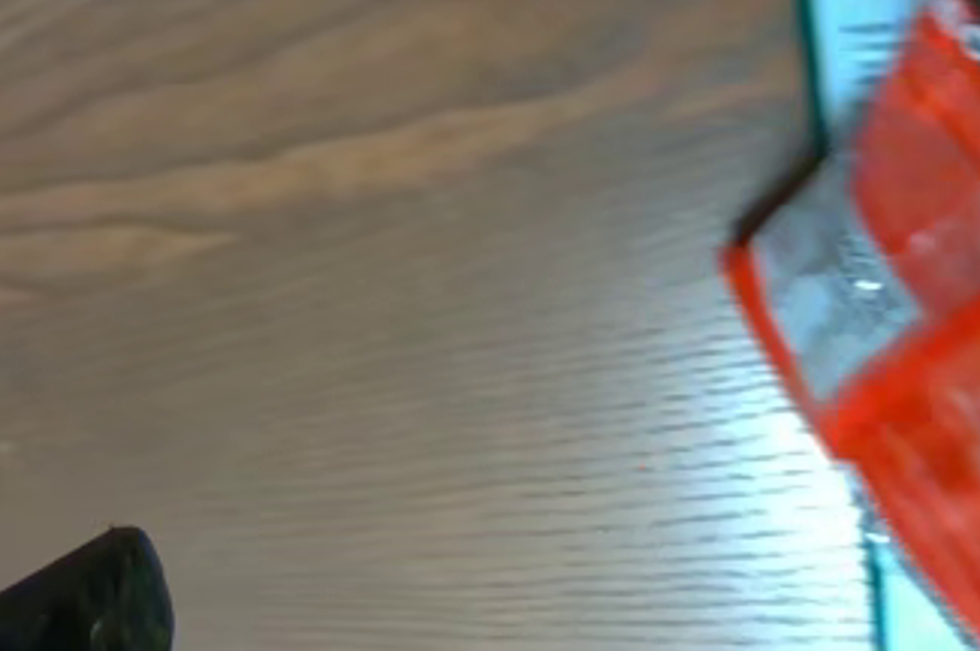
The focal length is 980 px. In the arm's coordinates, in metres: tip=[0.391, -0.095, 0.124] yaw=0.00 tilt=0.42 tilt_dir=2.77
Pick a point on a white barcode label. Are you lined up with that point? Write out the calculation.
White barcode label: at (842, 311)
Going straight down, the gripper lands at: (820, 318)
Gap right in the picture: about 0.004 m
Gap up in the picture: about 0.002 m
Picture right, in the arm's axes = (cos(yaw), sin(yaw)) = (cos(0.00), sin(0.00)) = (1.000, 0.000)
Picture up, in the arm's axes = (-sin(yaw), cos(yaw)) = (0.000, 1.000)
Move = gap right * picture right + gap up * picture up = 0.004 * (1.000, 0.000) + 0.002 * (0.000, 1.000) = (0.004, 0.002) m
New position = tip + move = (0.391, -0.095) + (0.004, 0.002) = (0.395, -0.093) m
Distance to move = sqrt(0.004^2 + 0.002^2) = 0.004 m
Lined up (within 0.02 m)? 0.004 < 0.02, so yes
